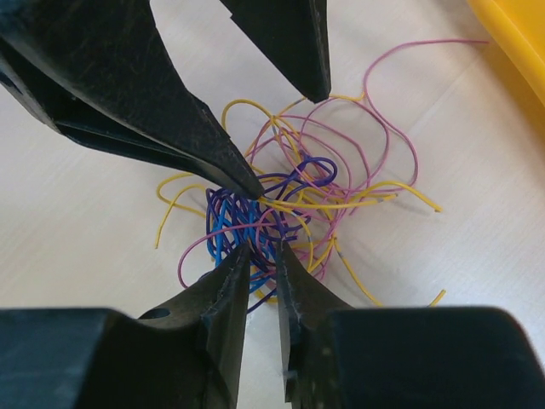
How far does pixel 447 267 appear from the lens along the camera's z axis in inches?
6.76

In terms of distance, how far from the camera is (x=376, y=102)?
0.204 meters

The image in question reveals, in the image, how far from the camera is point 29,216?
256mm

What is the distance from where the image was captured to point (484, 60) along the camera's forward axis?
19.3cm

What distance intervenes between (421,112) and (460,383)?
0.192 meters

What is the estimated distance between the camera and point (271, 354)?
18.4 centimetres

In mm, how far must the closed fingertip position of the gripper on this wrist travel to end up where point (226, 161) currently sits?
49

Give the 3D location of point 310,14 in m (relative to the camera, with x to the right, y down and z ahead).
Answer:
(0.013, -0.071, 0.122)

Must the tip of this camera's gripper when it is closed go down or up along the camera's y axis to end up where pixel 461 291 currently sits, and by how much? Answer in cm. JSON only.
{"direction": "down", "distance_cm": 2.3}

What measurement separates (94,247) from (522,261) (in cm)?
25.7

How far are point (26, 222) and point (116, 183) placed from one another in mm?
83

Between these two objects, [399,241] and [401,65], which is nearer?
[399,241]

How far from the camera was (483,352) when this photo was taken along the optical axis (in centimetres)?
3.2

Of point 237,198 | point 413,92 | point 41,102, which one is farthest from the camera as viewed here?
point 413,92

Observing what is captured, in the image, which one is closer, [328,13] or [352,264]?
[352,264]

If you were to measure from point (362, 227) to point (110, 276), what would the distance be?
6.56 inches

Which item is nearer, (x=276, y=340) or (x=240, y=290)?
(x=240, y=290)

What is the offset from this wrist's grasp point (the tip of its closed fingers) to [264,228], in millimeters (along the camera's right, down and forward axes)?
(0, -8, 18)

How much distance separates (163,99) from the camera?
80mm

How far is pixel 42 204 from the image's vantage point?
0.839 ft

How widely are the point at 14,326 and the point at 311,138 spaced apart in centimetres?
19.0

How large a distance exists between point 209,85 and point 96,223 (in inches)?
4.99

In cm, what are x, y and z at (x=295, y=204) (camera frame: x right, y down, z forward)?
(1.0, -0.1, 16.6)

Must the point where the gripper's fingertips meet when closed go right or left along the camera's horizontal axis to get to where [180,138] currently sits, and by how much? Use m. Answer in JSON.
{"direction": "left", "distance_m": 0.021}

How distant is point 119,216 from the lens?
233 mm

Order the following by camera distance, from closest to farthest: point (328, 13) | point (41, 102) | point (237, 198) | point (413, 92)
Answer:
point (41, 102) → point (237, 198) → point (413, 92) → point (328, 13)

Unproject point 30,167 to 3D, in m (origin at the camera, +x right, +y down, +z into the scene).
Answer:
(-0.197, -0.032, 0.269)
